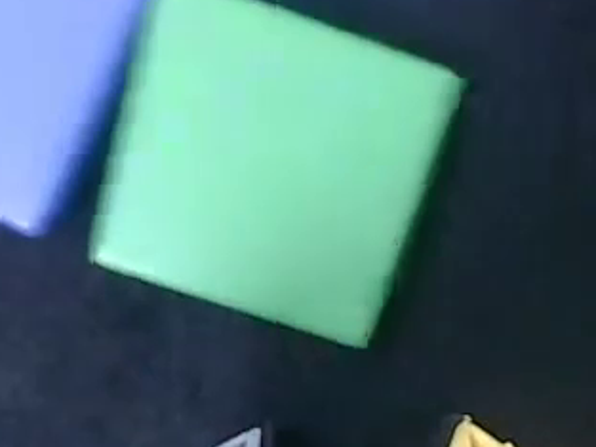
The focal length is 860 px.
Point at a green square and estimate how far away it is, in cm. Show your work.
Position in the image: (275, 145)
Opposite edges: (120, 112), (416, 211)
Size in pixels = √((416 − 120)² + (211 − 112)²) = 312 px
Actual size ≈ 3.6 cm
Depth = focal length × actual size / size in pixels = 860 × 3.6 / 312 = 9.9 cm
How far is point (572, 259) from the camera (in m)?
0.11
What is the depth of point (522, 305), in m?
0.12
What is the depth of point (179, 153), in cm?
10.0
